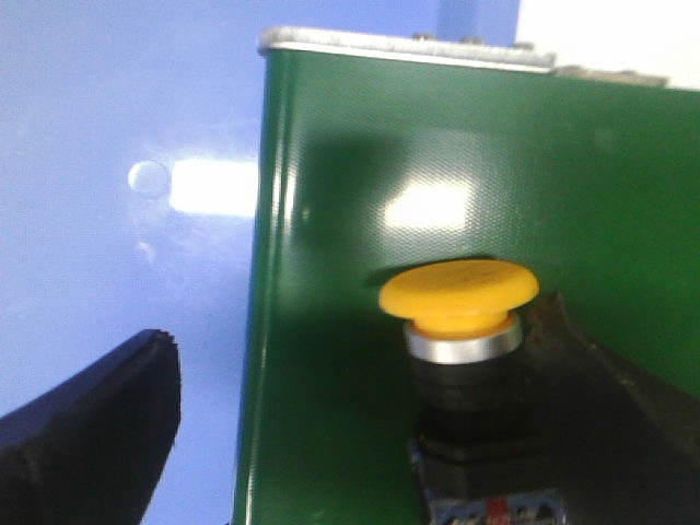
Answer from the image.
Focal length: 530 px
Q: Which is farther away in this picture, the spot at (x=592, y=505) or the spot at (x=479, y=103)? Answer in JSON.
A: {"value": "spot at (x=479, y=103)"}
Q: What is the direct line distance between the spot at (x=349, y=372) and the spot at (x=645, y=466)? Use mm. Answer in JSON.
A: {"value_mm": 93}
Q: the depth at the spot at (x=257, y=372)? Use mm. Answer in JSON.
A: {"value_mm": 161}
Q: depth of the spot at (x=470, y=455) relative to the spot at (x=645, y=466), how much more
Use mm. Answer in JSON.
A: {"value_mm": 55}
